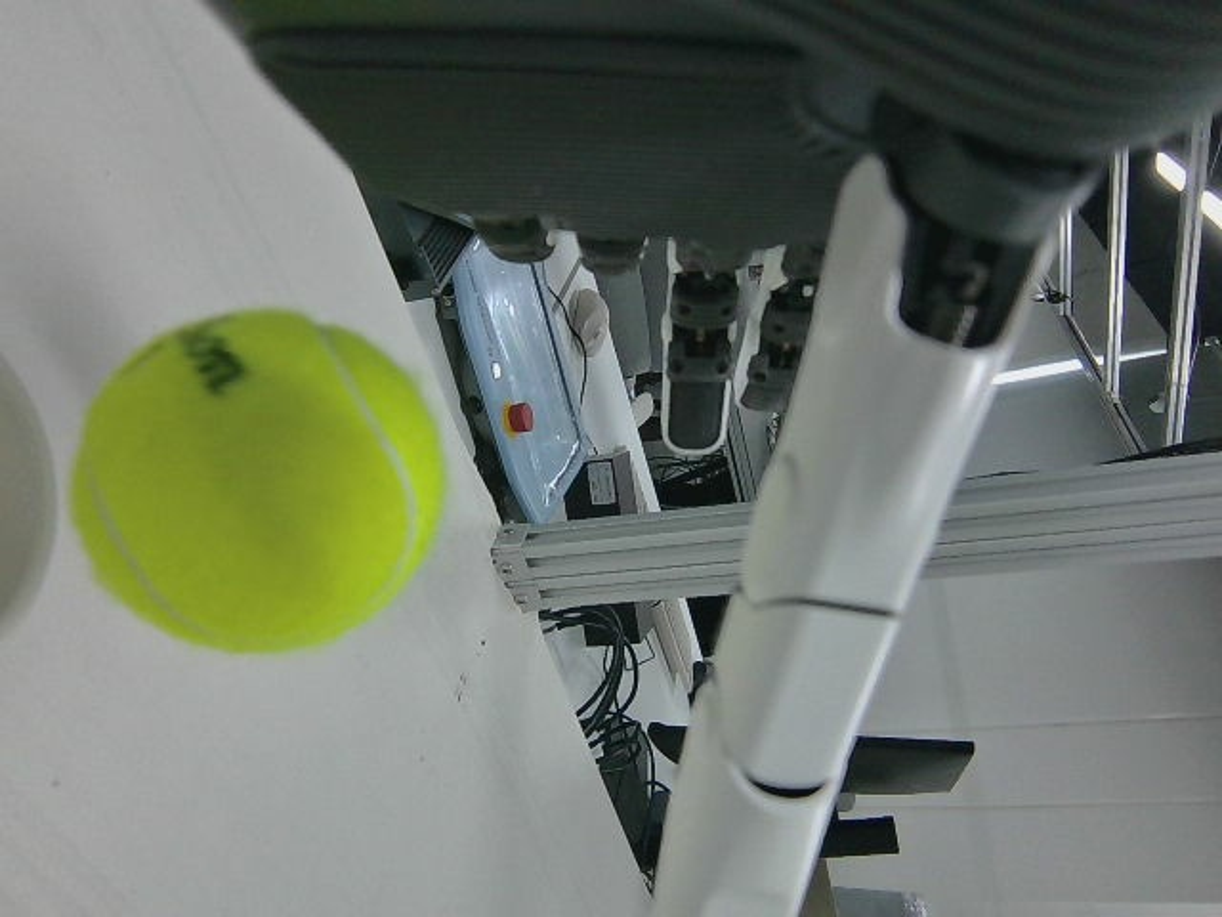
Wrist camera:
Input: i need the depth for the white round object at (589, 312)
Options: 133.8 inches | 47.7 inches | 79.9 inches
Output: 47.7 inches
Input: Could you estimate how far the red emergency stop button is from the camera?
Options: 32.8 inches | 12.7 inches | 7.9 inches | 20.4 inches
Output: 32.8 inches
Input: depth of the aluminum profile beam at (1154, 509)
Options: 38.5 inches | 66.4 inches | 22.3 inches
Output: 22.3 inches
